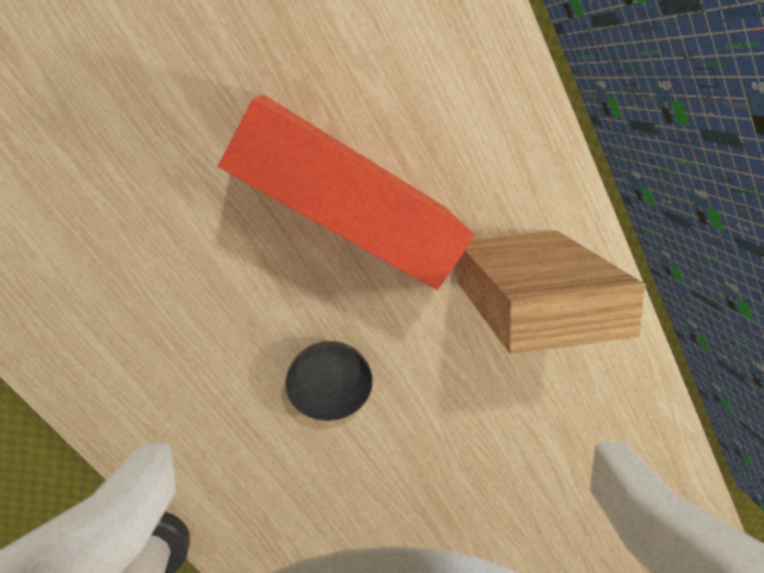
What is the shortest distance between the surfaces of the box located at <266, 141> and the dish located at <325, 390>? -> 11.3cm
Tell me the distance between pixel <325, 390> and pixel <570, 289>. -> 29.6cm
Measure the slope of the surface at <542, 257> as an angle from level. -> 90°
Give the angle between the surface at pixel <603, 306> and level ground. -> 0°
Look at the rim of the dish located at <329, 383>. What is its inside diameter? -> 8.9cm
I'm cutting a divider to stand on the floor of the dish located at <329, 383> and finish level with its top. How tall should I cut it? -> 2.7cm
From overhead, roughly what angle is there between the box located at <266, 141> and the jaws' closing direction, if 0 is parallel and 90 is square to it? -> 32°
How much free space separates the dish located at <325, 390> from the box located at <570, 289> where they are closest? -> 12.2cm
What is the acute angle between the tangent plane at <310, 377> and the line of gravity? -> 90°
